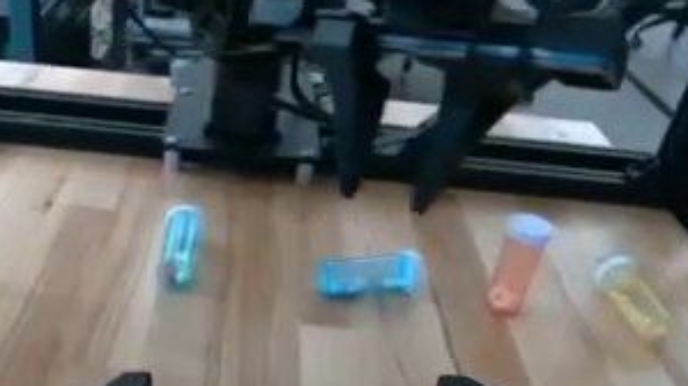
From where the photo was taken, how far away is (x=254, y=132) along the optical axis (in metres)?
0.604

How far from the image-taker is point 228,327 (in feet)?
1.392

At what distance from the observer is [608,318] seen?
1.648ft

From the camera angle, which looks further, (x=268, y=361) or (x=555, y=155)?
(x=555, y=155)

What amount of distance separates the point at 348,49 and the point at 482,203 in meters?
0.268

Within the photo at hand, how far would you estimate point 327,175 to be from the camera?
619 millimetres

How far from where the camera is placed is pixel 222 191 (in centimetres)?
56.8

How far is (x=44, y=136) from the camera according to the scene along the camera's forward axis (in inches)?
23.11

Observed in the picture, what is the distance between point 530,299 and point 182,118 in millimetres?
308

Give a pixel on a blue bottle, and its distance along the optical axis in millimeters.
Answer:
[369, 276], 479 millimeters

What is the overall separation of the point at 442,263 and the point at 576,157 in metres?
0.213

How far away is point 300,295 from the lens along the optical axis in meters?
0.465

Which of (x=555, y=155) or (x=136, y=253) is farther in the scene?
(x=555, y=155)

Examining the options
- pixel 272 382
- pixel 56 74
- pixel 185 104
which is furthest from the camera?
pixel 56 74

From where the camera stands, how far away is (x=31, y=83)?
689 millimetres

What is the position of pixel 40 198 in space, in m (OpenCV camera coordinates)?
(-0.220, 0.003, 0.518)

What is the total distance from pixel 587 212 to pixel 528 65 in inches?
11.14

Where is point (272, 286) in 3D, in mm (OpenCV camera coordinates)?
(-46, 59, 470)
